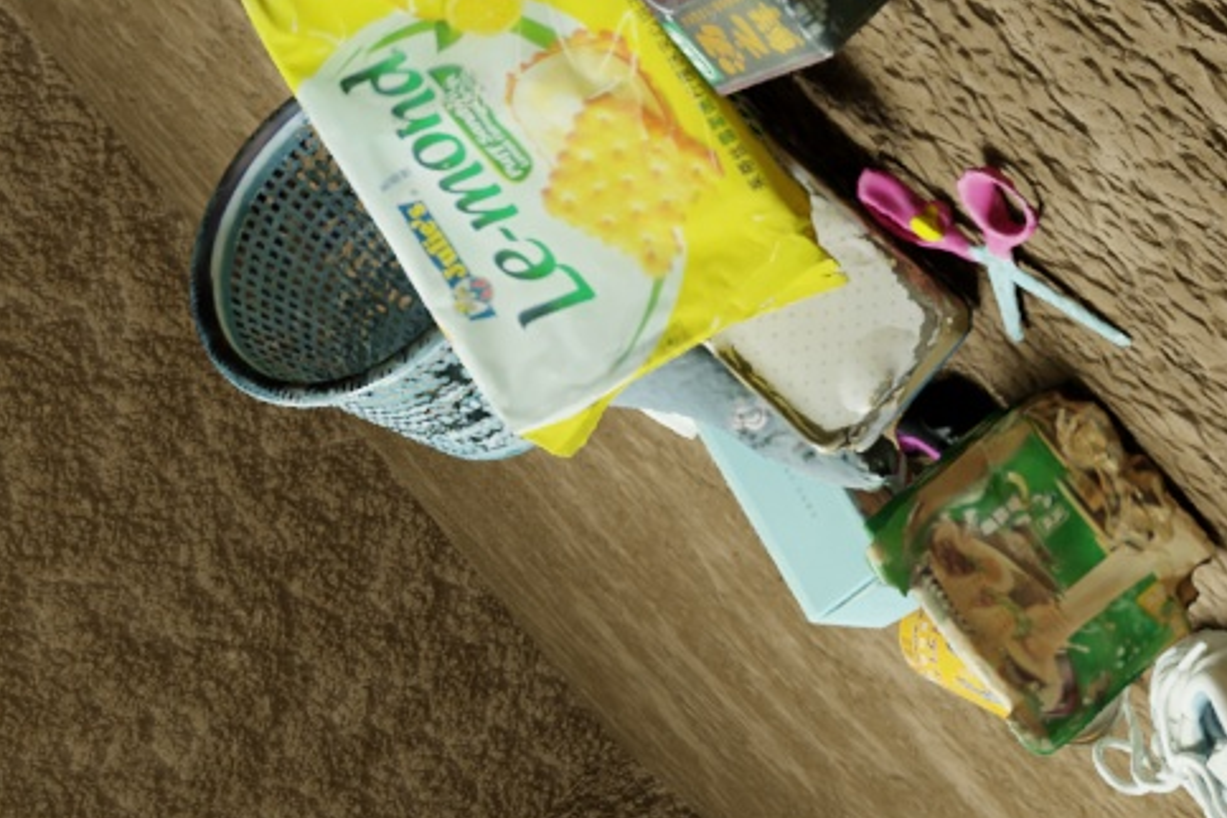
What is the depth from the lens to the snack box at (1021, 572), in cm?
98.5
